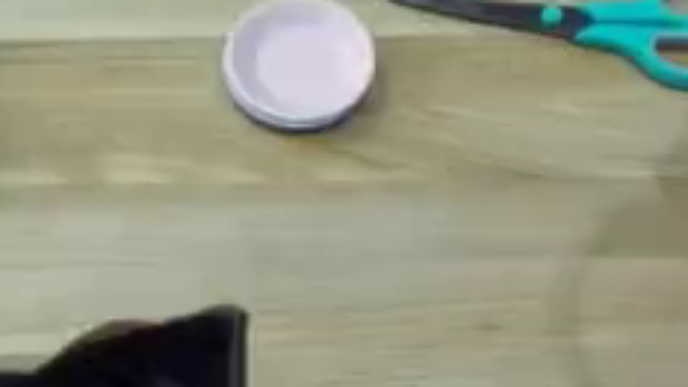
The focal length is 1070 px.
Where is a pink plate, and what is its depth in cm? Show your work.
Position in the image: (299, 51)
Opposite edges: (222, 62), (373, 62)
Size in the image = 373 − 222 = 151 px
Actual size ≈ 8.0 cm
Distance from the camera = focal length × actual size / size in the image = 1070 × 8.0 / 151 = 56.7 cm
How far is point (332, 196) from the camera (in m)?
0.557
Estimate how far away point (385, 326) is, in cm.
52.5
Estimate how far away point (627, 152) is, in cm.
57.0
